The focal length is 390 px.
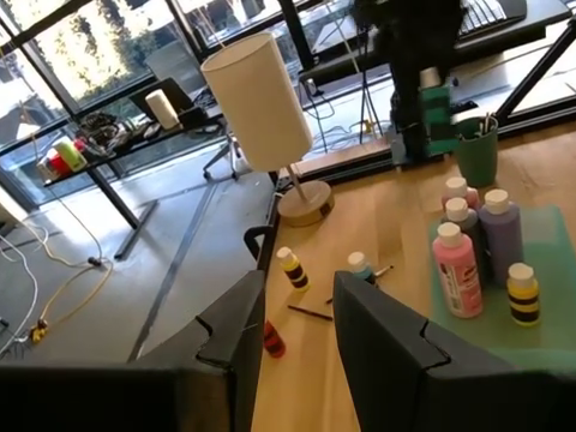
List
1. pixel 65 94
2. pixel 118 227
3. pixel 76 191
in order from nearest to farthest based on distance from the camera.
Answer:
pixel 118 227, pixel 65 94, pixel 76 191

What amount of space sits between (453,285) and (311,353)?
25.3 centimetres

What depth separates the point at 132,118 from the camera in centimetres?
270.6

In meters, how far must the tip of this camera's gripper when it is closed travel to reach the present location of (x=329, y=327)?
0.602

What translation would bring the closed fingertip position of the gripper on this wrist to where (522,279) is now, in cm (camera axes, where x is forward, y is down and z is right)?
(39.1, 5.8, 28.9)

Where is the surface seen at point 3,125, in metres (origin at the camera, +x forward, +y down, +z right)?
(4.122, -1.019, -3.198)

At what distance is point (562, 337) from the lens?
1.724 ft

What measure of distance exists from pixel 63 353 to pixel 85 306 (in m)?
0.383

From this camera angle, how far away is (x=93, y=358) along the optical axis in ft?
7.138

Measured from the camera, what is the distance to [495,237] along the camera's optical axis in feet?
1.794

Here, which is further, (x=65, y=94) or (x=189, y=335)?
(x=65, y=94)

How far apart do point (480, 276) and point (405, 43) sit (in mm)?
356

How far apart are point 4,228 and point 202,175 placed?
9.839 ft

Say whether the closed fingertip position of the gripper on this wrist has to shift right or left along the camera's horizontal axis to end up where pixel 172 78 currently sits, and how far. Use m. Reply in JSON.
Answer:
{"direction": "left", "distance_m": 0.715}

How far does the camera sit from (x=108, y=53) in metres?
3.566

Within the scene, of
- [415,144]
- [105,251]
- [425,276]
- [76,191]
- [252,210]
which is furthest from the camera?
[76,191]

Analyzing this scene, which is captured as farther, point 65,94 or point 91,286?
point 65,94

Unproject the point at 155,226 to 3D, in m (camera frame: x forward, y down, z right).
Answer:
(3.173, 0.085, -1.109)

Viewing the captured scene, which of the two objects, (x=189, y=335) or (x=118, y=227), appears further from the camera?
(x=118, y=227)

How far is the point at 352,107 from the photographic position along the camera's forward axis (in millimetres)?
3305

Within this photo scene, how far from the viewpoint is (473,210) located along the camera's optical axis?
558 millimetres

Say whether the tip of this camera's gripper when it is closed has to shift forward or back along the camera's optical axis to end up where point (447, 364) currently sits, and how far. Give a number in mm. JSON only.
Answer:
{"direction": "back", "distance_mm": 50}

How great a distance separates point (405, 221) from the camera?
0.812 meters

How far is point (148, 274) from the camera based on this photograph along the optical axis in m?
2.655

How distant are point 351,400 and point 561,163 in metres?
0.594

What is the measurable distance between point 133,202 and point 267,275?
10.651 ft

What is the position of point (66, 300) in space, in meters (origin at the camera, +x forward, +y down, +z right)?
(2.783, 0.634, -1.660)
